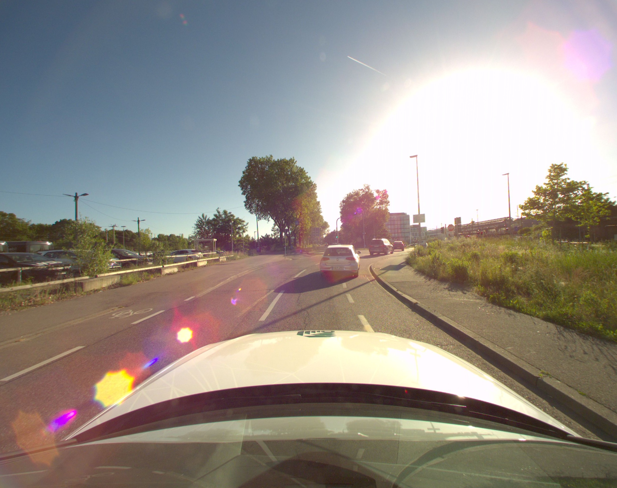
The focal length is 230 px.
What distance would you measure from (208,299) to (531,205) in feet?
74.3

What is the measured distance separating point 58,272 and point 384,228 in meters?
77.3

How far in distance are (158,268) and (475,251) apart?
17298 millimetres

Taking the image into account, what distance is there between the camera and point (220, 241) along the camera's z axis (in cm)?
3474

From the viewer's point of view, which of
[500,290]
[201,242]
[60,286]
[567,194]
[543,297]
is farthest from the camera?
[201,242]

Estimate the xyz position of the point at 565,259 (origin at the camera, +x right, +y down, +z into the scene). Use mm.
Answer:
(7376, 489, 6745)

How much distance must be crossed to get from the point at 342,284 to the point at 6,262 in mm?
14382

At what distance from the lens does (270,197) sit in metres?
50.0

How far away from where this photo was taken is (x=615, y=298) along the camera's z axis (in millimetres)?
3753

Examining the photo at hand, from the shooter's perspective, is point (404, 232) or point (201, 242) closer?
point (201, 242)

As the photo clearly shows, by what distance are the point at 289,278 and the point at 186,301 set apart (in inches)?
169

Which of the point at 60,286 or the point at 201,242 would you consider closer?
the point at 60,286

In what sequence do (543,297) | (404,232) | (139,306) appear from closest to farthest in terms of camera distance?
(543,297) → (139,306) → (404,232)

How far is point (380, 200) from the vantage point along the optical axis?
252 ft

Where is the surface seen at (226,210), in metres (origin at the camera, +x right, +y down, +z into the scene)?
(-12.07, -4.37, 32.29)

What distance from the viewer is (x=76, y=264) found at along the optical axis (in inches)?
418

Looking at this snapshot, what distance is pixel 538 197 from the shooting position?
18.0 metres

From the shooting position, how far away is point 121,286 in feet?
30.7

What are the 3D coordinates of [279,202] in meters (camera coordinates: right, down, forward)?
(-7.31, -8.77, 50.82)

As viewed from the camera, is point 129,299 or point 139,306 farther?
point 129,299

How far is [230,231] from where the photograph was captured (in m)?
33.0

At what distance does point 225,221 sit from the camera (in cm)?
3244

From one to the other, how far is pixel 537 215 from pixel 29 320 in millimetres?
26258
